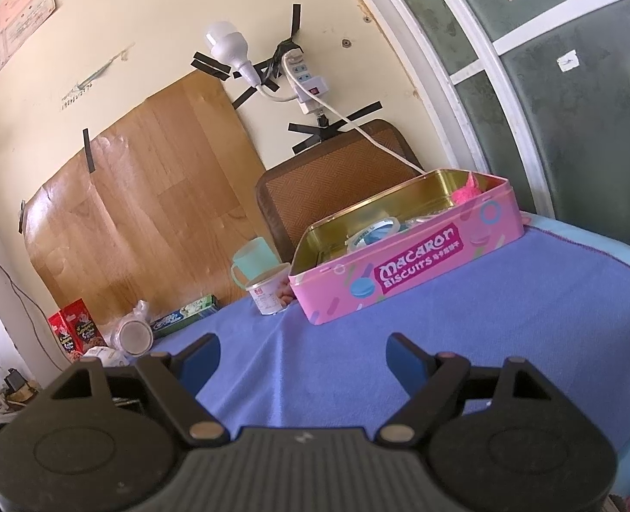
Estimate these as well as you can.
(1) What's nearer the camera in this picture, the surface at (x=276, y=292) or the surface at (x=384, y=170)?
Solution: surface at (x=276, y=292)
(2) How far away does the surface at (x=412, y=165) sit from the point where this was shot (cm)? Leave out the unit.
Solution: 63.6
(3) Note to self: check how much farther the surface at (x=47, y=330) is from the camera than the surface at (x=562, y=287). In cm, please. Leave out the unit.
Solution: 54.5
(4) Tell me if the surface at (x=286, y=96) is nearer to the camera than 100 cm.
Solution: Yes.
